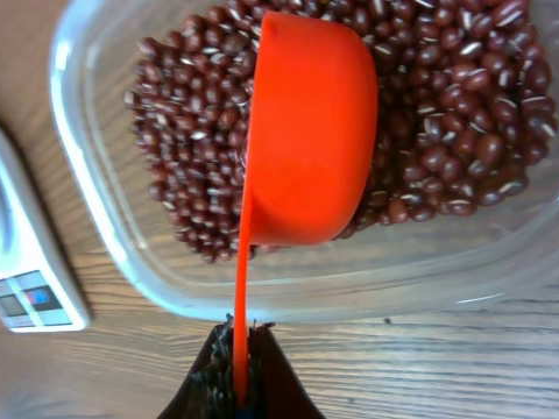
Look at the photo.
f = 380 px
**Question:** For the surface at <158, 187> and the surface at <432, 150>, whose distance to the camera is larger? Tell me briefly.
**Answer:** The surface at <158, 187>, I'd say.

**Question:** The surface at <97, 370> closer than the surface at <338, 218>? Reply YES or NO.
**Answer:** NO.

**Question:** What's the camera's distance to the surface at <62, 354>? Answer in a sentence.
**Answer:** It's roughly 37.0 cm from the lens.

**Question:** what is distance of the surface at <124, 242> to the camera
Tell me briefly.
**Answer:** Roughly 26.3 cm from the viewpoint.

